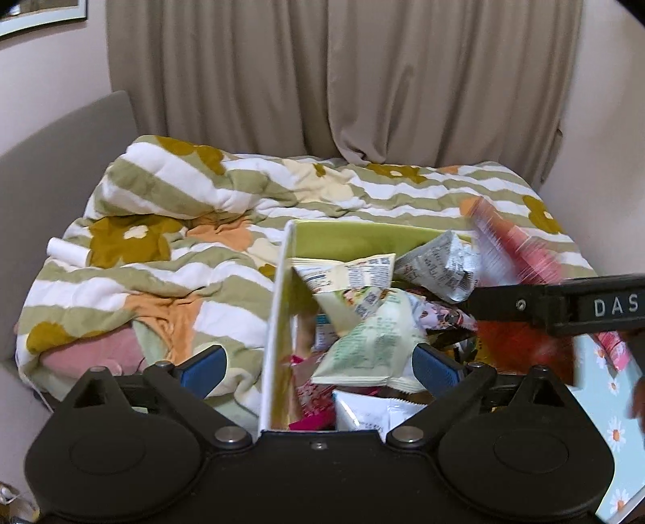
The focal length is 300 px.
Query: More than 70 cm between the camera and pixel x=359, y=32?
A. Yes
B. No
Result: A.
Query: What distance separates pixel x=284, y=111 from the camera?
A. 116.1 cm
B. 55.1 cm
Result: A.
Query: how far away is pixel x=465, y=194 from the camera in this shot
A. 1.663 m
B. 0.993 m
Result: B.
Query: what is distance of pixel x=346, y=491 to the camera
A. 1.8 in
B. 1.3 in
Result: A.
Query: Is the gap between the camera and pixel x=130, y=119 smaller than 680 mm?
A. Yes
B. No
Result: B.
